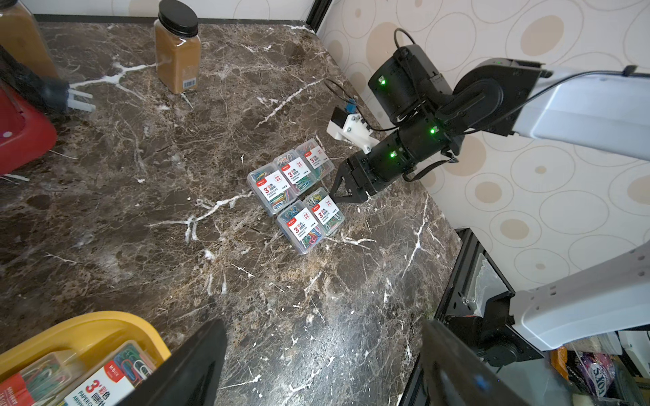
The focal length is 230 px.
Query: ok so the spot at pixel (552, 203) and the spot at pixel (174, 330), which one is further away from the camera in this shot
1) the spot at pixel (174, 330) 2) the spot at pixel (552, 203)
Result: 2)
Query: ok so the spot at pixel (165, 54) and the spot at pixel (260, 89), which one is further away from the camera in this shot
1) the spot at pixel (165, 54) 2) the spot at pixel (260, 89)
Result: 2)
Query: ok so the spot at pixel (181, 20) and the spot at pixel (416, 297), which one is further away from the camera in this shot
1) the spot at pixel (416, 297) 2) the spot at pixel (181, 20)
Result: 1)
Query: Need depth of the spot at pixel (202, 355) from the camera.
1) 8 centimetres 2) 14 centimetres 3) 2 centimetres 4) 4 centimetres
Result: 1)
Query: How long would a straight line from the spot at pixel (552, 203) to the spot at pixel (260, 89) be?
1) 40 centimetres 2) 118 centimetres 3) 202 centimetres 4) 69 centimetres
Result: 4)
